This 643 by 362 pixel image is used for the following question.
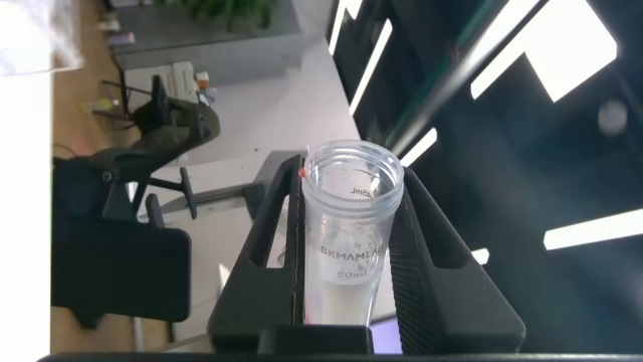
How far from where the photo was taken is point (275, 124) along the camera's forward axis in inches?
137.91

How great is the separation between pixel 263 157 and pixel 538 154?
251.5 cm

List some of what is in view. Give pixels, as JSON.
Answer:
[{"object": "tube", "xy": [352, 231]}]

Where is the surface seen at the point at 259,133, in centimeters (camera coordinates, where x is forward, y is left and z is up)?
(344.7, 62.7, 54.0)

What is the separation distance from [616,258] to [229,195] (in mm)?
2933

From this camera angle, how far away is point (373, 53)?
456.5 cm

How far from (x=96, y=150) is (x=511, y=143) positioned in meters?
3.473

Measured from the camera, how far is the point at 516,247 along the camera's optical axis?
3.272 meters

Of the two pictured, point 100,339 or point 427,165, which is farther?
point 427,165

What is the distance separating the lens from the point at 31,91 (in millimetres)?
297

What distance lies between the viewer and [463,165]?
3.734m

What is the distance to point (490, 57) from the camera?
122.43 inches

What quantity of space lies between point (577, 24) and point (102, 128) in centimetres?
343.8

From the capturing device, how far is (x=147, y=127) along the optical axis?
2.501 m

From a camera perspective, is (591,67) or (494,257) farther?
(494,257)

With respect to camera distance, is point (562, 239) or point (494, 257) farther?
point (494, 257)

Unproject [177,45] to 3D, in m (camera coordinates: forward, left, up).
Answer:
(2.848, 1.247, 1.219)

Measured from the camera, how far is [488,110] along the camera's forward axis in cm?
332.5
